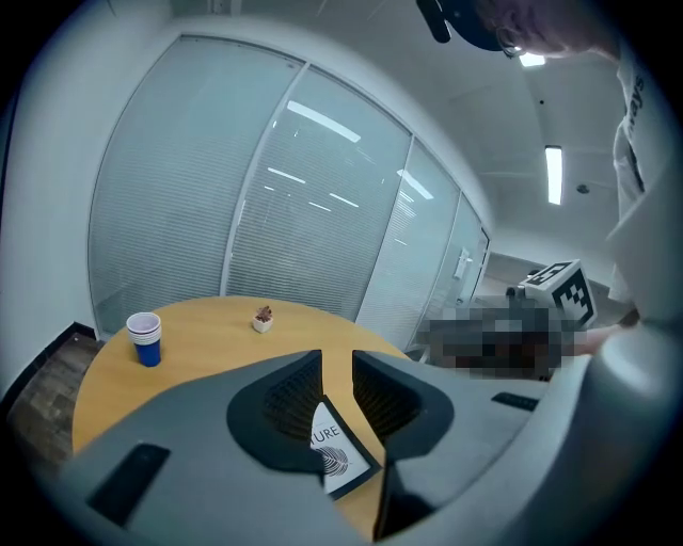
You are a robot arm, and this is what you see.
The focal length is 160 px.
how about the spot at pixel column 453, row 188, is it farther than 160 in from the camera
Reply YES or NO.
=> NO.
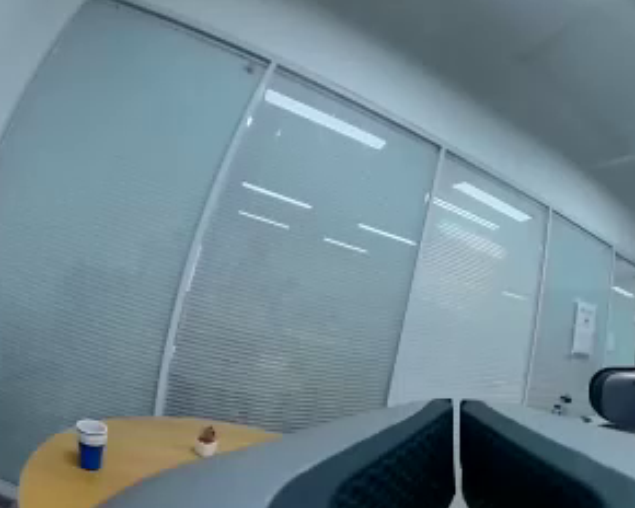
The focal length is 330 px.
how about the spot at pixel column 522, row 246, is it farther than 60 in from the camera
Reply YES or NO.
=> YES.
